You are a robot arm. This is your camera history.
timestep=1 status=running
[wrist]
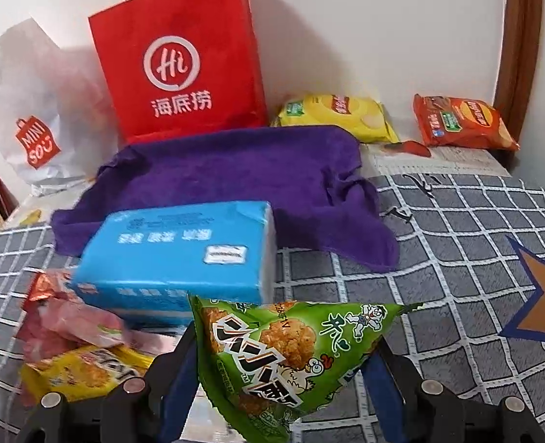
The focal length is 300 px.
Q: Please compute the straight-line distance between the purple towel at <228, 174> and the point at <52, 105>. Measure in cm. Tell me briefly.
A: Best guess: 31.4 cm.
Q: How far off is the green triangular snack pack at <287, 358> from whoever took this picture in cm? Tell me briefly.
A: About 8.8 cm.
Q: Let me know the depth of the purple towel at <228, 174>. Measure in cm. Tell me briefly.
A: Approximately 38.2 cm.
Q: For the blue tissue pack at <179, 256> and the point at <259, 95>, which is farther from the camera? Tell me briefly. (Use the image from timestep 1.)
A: The more distant is the point at <259, 95>.
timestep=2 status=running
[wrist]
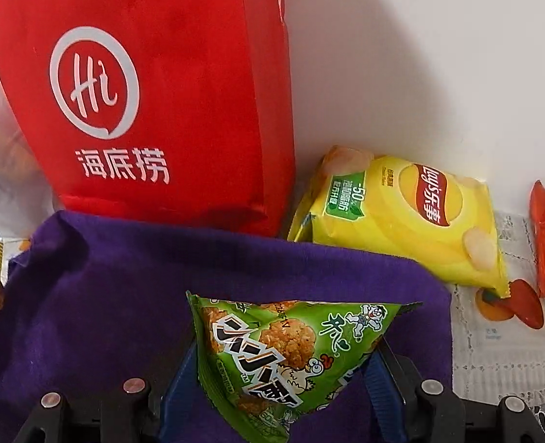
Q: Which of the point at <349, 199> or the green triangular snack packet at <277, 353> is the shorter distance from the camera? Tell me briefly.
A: The green triangular snack packet at <277, 353> is closer.
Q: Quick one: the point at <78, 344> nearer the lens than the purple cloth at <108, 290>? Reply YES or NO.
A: YES
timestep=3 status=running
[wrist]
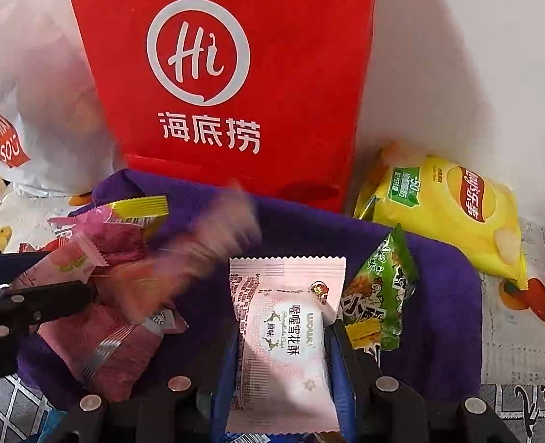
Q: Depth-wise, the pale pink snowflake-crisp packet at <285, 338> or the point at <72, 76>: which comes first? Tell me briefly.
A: The pale pink snowflake-crisp packet at <285, 338> is the nearer one.
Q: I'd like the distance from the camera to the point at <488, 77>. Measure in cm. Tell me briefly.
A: Roughly 20.2 cm.
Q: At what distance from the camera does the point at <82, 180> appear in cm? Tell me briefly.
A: Estimated at 29.8 cm.
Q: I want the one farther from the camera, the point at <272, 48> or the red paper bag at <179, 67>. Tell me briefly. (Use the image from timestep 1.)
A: the point at <272, 48>
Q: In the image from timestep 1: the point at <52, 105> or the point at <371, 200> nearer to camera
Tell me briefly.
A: The point at <371, 200> is closer.
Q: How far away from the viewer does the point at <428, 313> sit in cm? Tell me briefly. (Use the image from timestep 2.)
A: 16.1 cm, roughly.
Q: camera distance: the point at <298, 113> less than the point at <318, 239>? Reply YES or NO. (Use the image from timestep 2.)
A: NO
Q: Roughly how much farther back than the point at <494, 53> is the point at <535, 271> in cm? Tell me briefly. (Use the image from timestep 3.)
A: Approximately 4.8 cm.
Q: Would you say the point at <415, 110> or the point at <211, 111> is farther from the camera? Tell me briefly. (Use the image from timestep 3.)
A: The point at <415, 110> is the more distant one.
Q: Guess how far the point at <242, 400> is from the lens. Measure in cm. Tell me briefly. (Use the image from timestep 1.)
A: It's about 9.2 cm away.
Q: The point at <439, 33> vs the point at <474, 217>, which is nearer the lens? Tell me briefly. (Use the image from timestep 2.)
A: The point at <439, 33> is in front.
